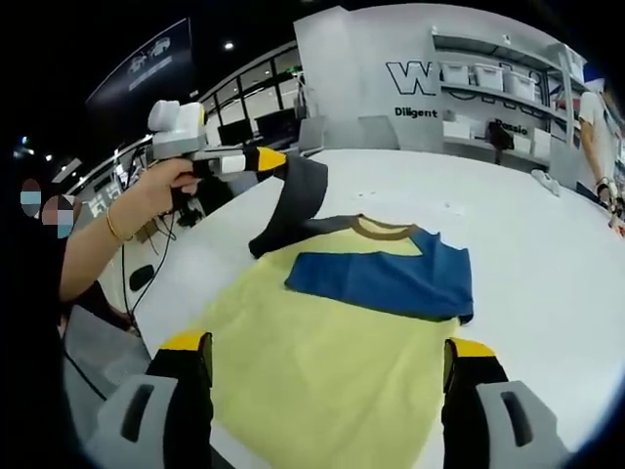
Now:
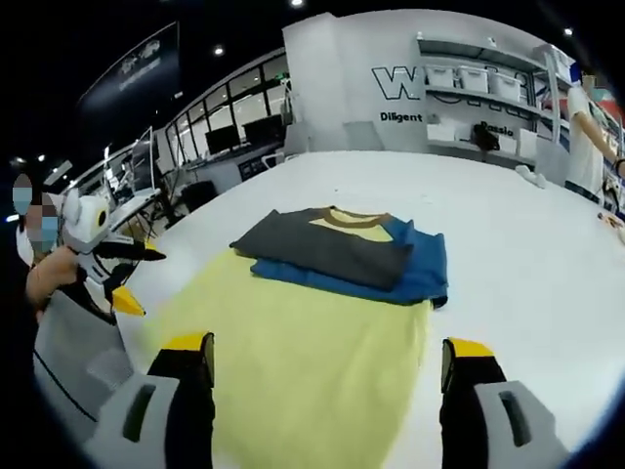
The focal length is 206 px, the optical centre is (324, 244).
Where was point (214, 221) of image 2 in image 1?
[236, 225]
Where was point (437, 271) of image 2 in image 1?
[463, 287]
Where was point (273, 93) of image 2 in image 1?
[286, 86]
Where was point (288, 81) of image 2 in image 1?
[301, 75]
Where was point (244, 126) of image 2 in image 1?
[257, 120]
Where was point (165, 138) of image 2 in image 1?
hidden
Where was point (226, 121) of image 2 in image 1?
[238, 115]
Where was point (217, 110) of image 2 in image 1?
[228, 104]
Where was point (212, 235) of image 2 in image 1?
[236, 241]
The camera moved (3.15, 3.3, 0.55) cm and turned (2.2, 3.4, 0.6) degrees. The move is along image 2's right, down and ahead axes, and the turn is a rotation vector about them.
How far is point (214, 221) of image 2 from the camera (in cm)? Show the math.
In image 1: (236, 225)
Lens distortion: too large to triangulate
Depth by eye ≈ 51.0 cm
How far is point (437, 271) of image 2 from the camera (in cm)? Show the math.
In image 1: (463, 287)
Lens distortion: too large to triangulate
Depth by eye ≈ 23.7 cm
